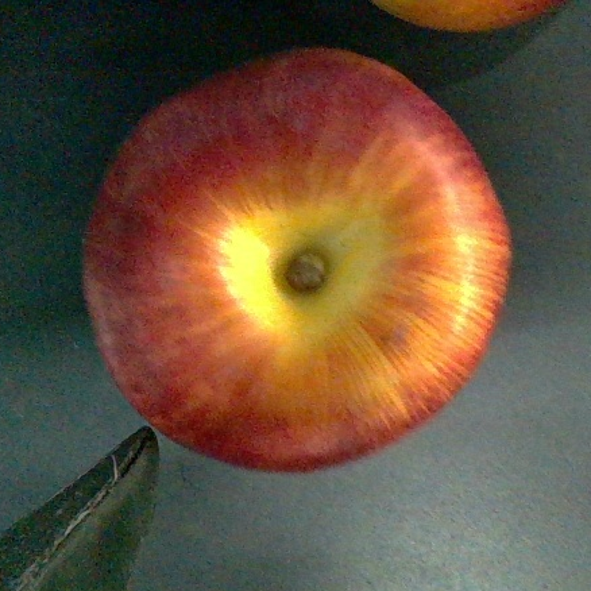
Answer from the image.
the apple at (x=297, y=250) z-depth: 85 mm
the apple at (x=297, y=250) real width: 70 mm
